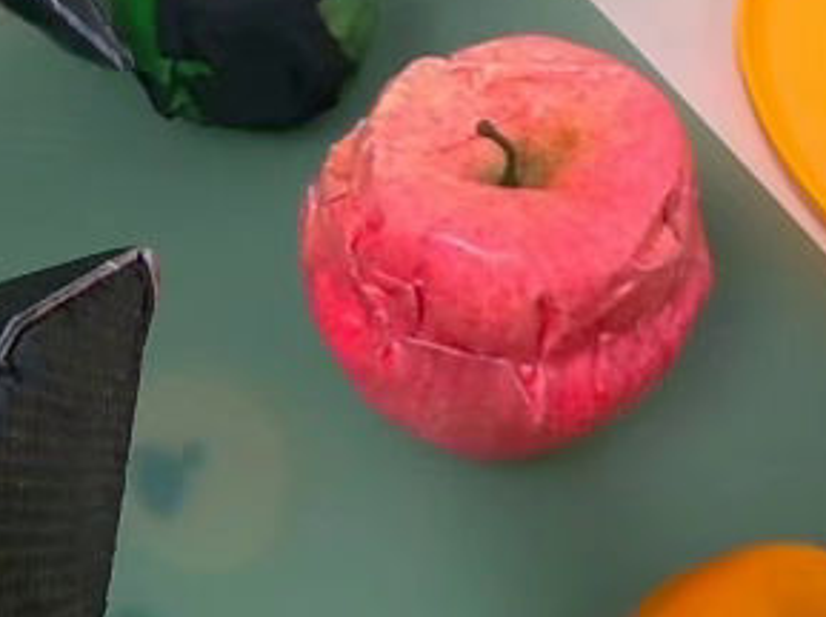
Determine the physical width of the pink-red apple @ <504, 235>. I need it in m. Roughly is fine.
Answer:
Close to 0.07 m.
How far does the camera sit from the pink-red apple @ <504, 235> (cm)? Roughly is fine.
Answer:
The pink-red apple @ <504, 235> sits about 19 cm away.
